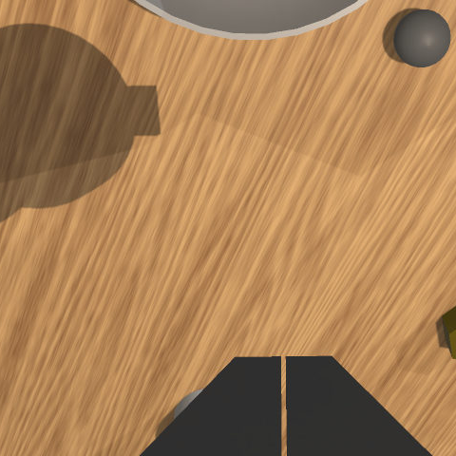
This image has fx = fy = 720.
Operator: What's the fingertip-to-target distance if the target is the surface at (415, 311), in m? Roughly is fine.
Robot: My estimate: 0.40 meters.
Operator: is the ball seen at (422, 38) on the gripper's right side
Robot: yes
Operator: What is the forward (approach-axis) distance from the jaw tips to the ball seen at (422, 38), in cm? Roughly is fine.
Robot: 28 centimeters or so.
